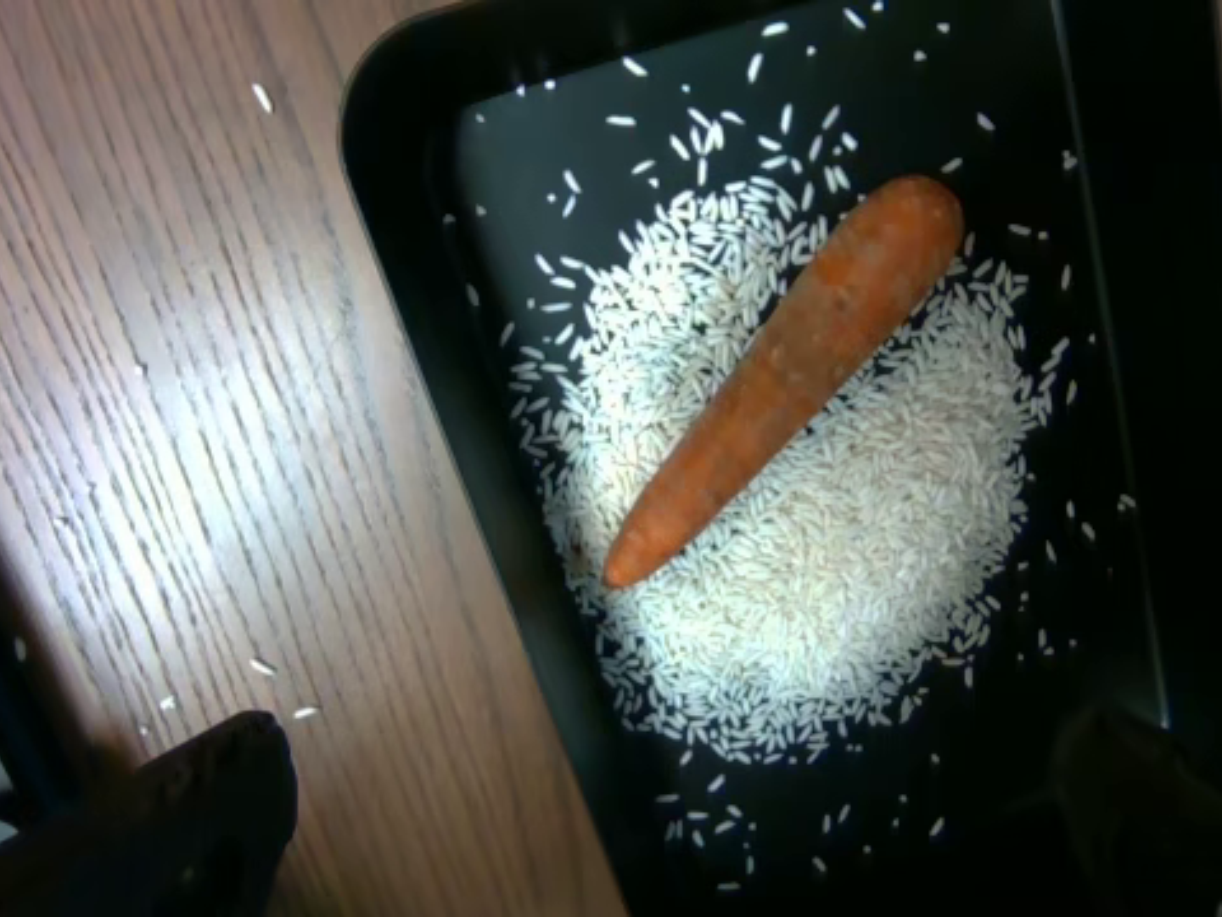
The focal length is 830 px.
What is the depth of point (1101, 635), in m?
0.255
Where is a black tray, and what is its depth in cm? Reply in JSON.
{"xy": [1090, 75], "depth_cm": 20.8}
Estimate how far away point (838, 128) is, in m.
0.210
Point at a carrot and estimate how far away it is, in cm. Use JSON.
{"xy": [871, 276], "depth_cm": 19.5}
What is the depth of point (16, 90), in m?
0.192
